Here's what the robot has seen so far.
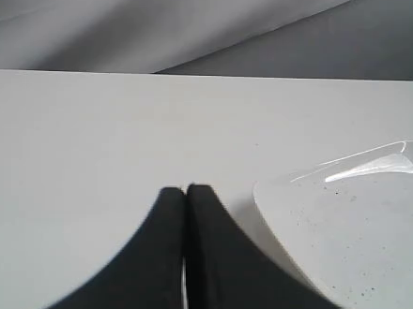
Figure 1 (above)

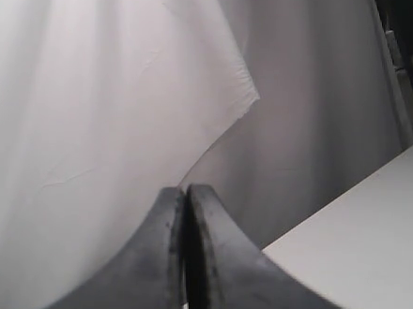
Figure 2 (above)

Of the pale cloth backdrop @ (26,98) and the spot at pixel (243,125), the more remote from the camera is the spot at pixel (243,125).
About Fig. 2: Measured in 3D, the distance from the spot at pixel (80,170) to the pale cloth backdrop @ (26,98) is 15.8 cm.
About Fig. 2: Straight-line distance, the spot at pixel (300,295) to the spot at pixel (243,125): 87.1 cm.
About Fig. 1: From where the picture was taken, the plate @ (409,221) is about 40.3 cm away.
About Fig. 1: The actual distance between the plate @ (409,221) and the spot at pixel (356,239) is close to 5.6 cm.
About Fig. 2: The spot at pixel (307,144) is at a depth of 98.9 cm.
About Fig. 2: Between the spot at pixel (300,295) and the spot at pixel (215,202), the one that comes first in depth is the spot at pixel (300,295).
